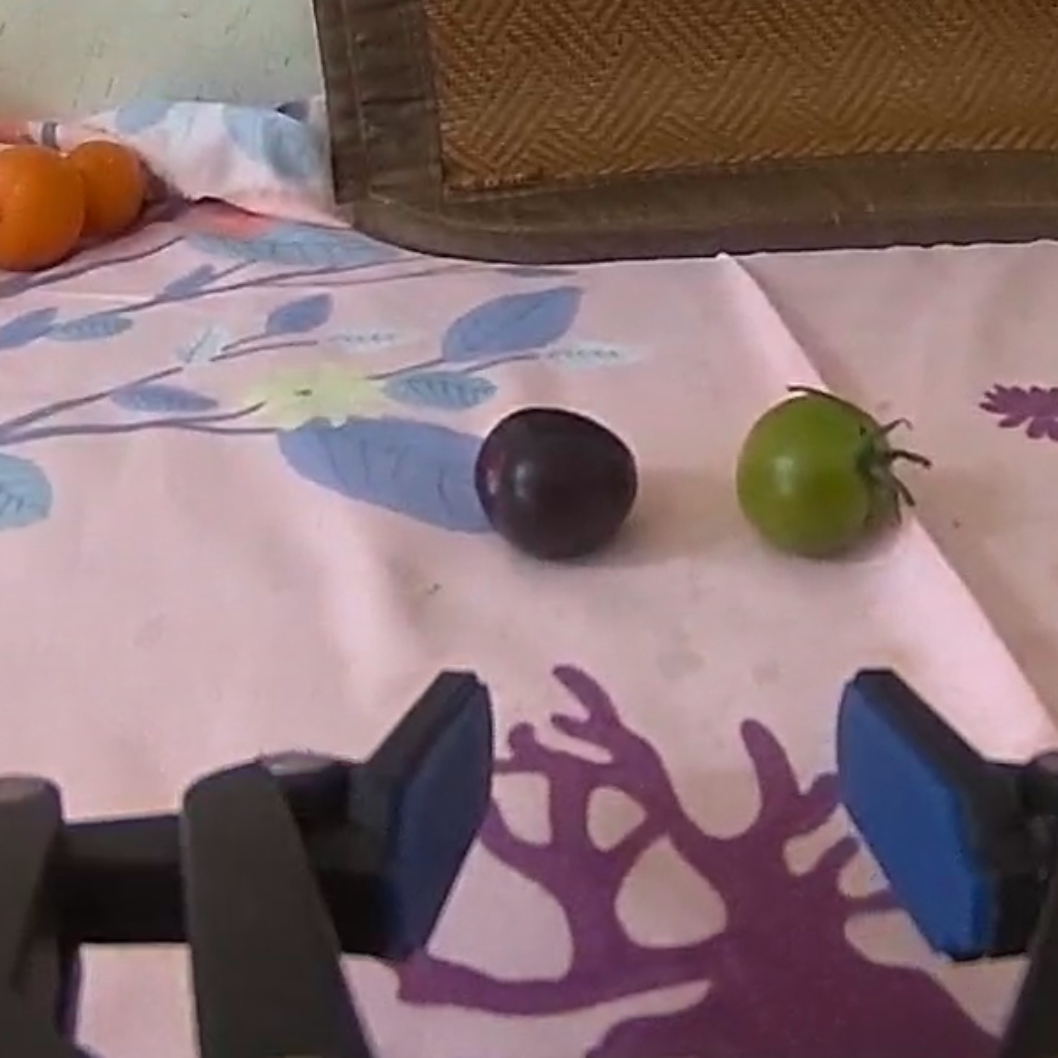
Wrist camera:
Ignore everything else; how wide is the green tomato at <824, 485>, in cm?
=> About 3.0cm across.
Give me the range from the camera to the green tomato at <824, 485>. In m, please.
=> Roughly 0.222m.
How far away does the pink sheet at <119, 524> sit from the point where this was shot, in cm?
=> 23.6cm, roughly.
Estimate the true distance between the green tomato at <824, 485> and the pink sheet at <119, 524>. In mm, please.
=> approx 133mm
